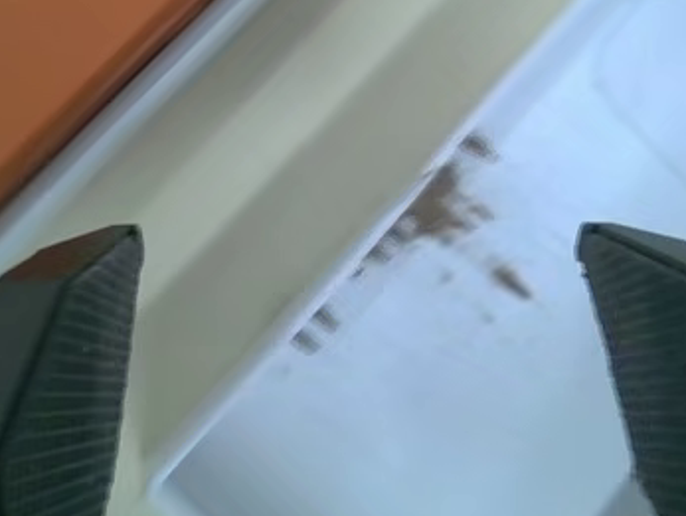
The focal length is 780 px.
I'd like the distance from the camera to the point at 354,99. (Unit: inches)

Approximately 8.4 inches.

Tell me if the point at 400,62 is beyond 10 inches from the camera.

No.

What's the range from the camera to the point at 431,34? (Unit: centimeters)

Approximately 22.3 centimeters.

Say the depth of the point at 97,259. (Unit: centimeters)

Approximately 8.5 centimeters.

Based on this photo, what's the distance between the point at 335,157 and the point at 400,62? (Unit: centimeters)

Approximately 3.4 centimeters.

